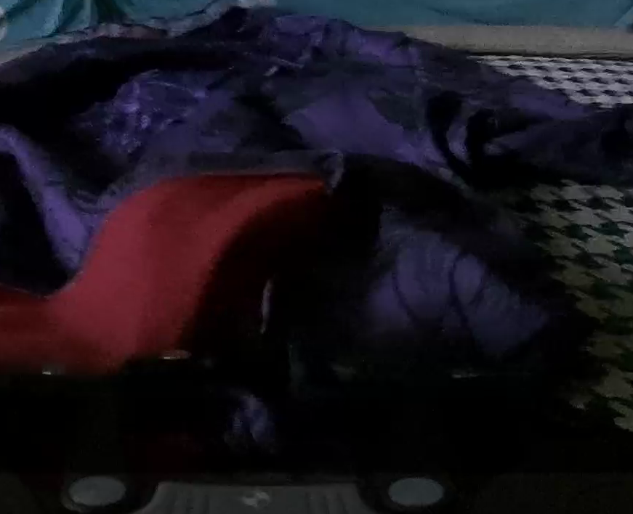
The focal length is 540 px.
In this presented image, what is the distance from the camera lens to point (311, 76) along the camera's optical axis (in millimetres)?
349

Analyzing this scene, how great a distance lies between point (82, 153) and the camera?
12.17 inches

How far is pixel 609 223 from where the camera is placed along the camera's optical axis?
0.898 feet

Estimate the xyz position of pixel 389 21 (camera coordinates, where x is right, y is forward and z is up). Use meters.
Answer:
(0.069, 0.444, 0.206)

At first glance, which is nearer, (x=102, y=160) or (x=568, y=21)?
(x=102, y=160)

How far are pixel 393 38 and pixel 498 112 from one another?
0.132 meters

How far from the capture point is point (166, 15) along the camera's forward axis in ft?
1.406

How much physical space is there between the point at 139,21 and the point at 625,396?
1.471 feet

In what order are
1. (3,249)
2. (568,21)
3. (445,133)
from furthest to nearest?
(568,21) → (445,133) → (3,249)

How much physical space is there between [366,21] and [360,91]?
160 mm

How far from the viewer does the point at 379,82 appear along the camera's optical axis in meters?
0.336

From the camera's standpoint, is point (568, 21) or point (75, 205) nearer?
point (75, 205)

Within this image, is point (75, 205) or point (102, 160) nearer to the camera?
point (75, 205)

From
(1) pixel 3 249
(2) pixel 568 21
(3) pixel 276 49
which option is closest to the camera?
(1) pixel 3 249

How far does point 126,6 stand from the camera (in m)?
0.421

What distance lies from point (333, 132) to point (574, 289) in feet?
0.503

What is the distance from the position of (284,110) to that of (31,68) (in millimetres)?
183

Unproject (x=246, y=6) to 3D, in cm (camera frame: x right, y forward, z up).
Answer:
(-5.8, 43.2, 21.7)

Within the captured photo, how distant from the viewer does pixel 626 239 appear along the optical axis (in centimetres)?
26.4

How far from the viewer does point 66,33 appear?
43.0cm

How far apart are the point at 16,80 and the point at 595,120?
0.372 m

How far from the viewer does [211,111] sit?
1.035ft

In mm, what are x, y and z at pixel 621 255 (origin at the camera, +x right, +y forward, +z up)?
(162, 256, -3)
